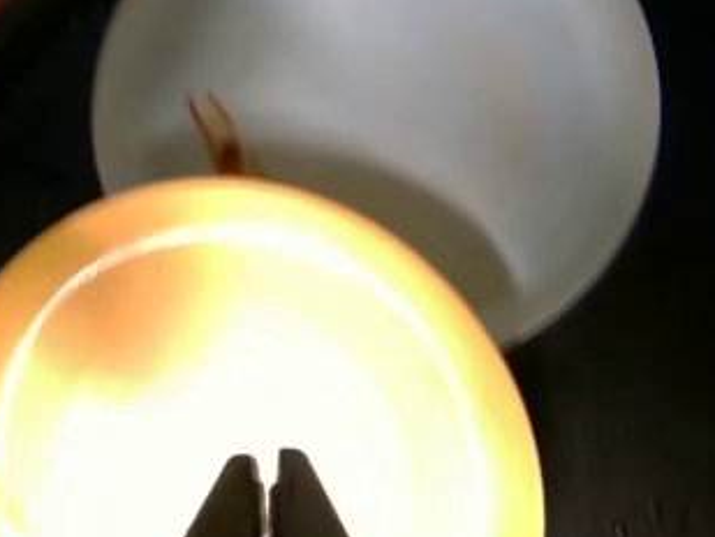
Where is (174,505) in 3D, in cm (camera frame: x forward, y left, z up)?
(22.2, 5.5, -7.1)

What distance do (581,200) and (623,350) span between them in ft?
0.164

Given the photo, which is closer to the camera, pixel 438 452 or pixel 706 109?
pixel 438 452

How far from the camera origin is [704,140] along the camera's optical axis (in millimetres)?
265

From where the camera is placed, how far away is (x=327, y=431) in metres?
0.221

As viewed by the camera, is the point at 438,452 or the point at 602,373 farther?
the point at 602,373

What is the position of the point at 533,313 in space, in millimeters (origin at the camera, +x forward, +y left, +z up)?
(253, -56, -14)

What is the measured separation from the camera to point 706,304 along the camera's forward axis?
0.256 metres

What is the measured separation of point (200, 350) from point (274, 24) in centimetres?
12.5

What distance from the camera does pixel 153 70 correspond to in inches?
10.34

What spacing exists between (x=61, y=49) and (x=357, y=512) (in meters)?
0.199

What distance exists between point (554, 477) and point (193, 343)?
4.77 inches

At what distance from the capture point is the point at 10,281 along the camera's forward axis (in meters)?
0.200

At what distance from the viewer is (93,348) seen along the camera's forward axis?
21.4cm

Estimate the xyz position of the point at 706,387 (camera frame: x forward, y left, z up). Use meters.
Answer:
(0.252, -0.108, -0.037)

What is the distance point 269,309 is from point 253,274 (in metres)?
0.012

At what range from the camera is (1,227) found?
26.4 cm

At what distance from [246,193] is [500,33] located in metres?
0.122

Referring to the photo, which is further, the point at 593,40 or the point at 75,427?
the point at 593,40

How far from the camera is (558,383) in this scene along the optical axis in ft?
0.831

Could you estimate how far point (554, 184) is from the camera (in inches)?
10.24
